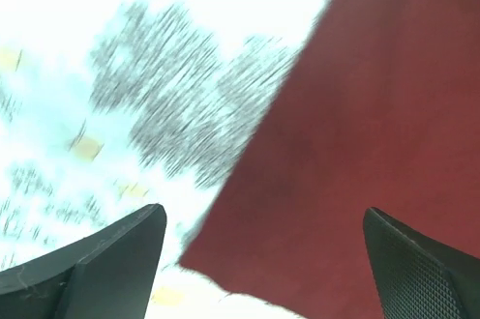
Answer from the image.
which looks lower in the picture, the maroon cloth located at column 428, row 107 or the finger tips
The finger tips.
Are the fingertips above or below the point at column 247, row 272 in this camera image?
Above.
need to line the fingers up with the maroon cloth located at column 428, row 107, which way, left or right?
Right.
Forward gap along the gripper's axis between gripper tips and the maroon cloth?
49 millimetres.
